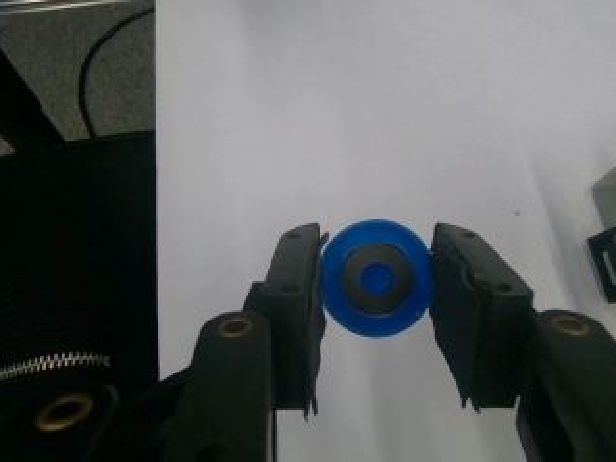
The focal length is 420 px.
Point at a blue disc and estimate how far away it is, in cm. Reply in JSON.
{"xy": [376, 235], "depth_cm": 9.0}
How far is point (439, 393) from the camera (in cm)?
15.5
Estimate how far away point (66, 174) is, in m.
0.275
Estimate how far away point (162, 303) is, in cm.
16.5
